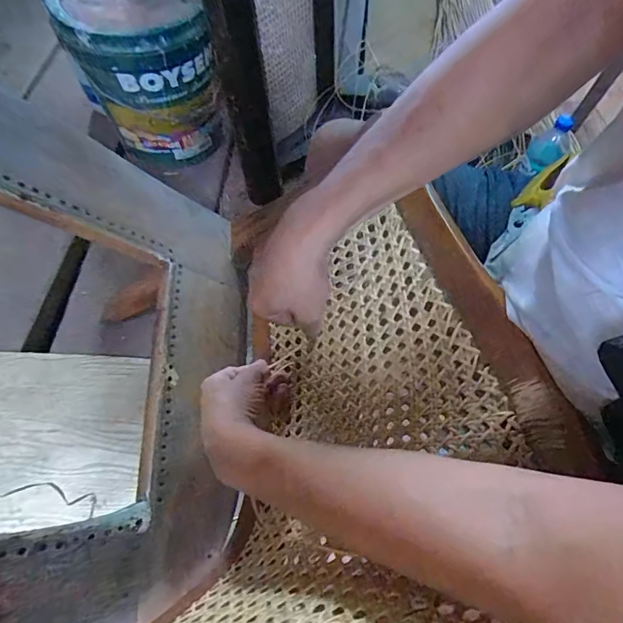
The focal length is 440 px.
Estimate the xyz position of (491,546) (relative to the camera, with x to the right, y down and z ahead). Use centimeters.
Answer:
(8.7, 11.2, 20.0)

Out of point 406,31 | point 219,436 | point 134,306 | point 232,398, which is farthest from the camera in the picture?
point 406,31

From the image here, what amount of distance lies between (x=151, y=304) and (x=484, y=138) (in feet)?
2.022

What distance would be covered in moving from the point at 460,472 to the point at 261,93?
0.804 meters

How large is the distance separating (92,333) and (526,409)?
813 mm

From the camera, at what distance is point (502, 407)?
32.8 cm

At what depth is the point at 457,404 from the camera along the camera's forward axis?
0.348 m

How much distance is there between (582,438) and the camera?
11.14 inches

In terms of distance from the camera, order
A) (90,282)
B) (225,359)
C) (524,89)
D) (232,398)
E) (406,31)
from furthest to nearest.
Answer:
(406,31)
(90,282)
(225,359)
(232,398)
(524,89)

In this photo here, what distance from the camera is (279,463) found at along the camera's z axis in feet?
1.038

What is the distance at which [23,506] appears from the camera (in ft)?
2.413

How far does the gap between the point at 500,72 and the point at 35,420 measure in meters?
0.878

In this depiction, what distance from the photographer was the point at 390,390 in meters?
0.390

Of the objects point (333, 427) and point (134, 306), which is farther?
point (134, 306)

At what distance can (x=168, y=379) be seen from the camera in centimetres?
50.5

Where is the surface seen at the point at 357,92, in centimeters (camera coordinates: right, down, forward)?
(12.3, -55.9, 111.7)

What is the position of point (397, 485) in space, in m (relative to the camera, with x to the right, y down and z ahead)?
(0.052, 0.104, 0.253)

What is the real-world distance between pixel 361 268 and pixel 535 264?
0.588 feet

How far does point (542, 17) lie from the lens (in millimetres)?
257

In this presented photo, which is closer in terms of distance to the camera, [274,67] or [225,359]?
[225,359]

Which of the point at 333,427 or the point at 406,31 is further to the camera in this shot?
the point at 406,31

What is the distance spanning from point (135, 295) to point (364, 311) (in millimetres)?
482

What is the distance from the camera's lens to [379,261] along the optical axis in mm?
439
